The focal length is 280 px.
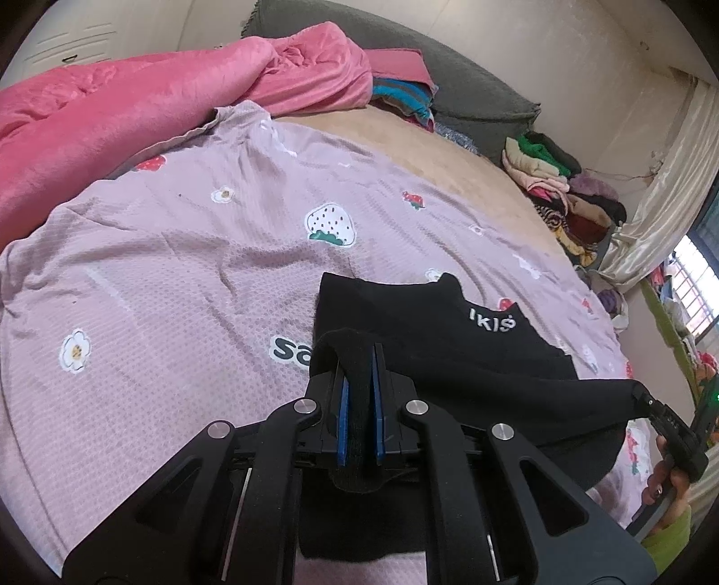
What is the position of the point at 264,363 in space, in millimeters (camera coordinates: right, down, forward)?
(-68, 55, 186)

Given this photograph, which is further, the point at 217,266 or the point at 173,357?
the point at 217,266

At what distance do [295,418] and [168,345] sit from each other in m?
0.150

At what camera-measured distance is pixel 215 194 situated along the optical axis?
299 mm

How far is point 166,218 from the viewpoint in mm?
235

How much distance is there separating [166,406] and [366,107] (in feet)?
4.620

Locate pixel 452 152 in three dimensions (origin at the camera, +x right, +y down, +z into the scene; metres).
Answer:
(0.452, -0.646, 1.173)

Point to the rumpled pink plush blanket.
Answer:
(135, 95)

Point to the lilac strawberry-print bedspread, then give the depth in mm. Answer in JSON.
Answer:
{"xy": [180, 252], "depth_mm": 207}

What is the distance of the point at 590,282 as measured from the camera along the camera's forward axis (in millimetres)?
1325

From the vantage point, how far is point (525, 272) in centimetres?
50.3

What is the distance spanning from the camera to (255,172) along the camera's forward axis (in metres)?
0.346

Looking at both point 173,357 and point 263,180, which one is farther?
point 263,180

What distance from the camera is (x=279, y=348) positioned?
0.201 metres

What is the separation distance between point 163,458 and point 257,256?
176mm

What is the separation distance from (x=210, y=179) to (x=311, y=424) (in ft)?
1.177

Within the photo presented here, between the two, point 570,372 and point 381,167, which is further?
point 381,167

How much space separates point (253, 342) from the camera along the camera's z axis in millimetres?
192

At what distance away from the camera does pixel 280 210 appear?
29.9 cm
